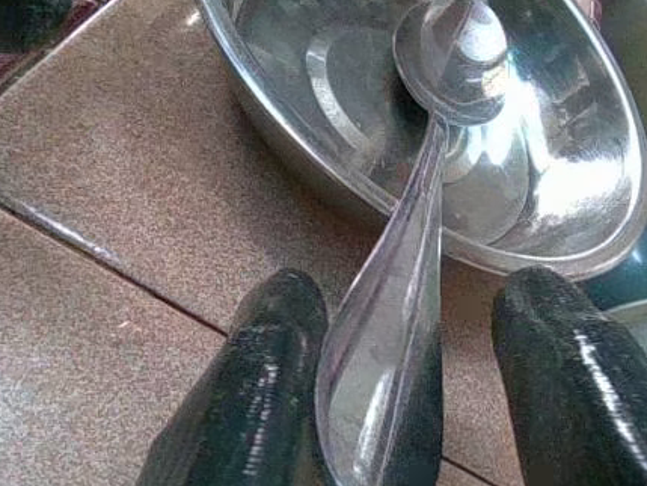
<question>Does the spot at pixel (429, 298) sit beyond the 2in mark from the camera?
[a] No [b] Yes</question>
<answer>b</answer>
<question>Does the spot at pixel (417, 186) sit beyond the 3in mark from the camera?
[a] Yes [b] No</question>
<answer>a</answer>
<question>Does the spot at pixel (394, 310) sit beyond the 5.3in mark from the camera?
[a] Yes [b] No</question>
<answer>b</answer>
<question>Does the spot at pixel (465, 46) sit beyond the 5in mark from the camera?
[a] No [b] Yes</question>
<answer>b</answer>
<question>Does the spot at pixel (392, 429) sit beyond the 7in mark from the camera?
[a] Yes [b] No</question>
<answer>b</answer>
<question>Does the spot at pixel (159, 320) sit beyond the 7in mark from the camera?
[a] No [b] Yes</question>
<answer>a</answer>
